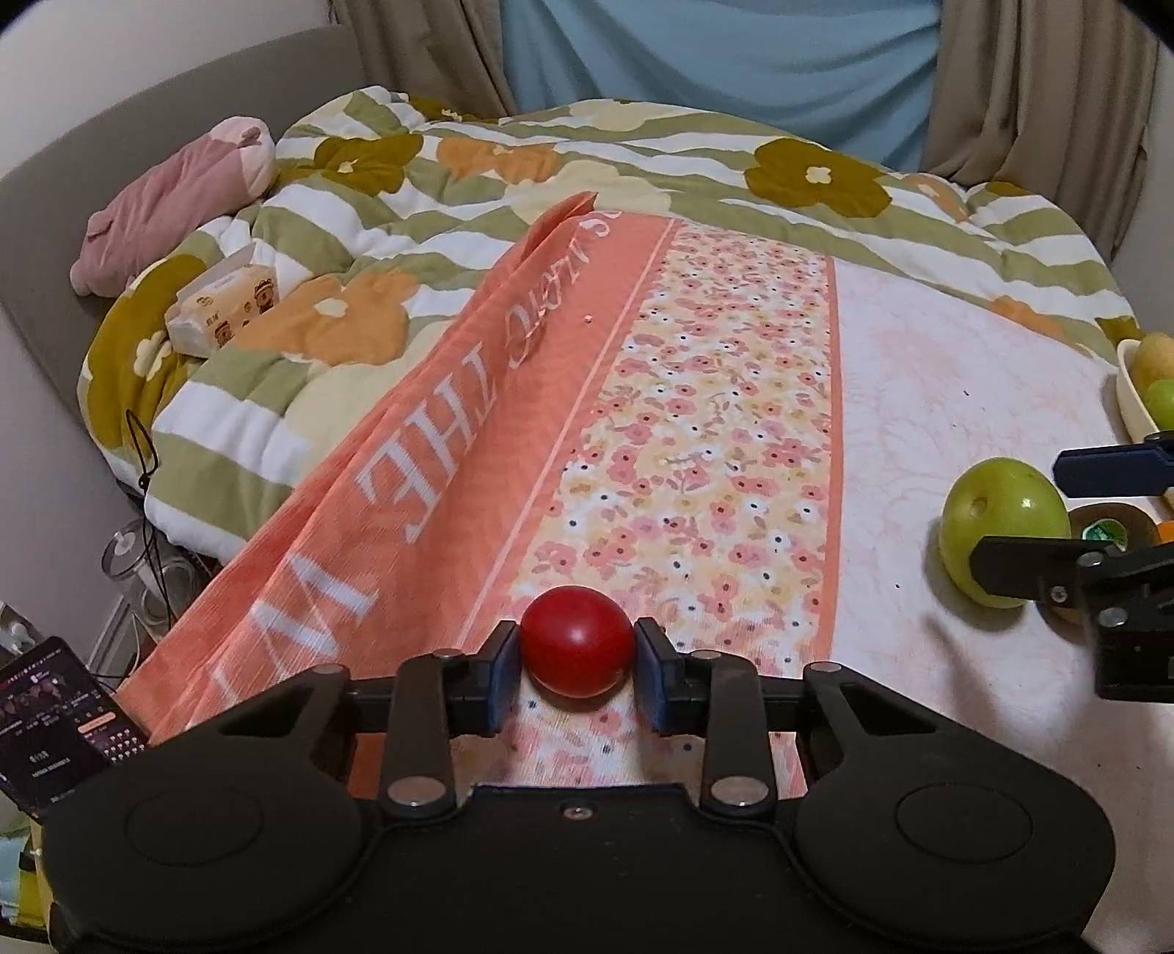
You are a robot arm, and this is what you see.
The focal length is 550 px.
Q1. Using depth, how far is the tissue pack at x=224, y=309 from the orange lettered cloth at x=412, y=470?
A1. 22.9 inches

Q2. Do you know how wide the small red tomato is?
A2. 1.3 inches

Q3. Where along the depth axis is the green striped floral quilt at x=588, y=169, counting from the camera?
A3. 31.6 inches

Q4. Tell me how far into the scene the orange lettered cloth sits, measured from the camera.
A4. 6.2 inches

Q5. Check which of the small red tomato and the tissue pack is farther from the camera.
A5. the tissue pack

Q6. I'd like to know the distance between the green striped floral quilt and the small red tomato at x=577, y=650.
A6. 35.7 inches

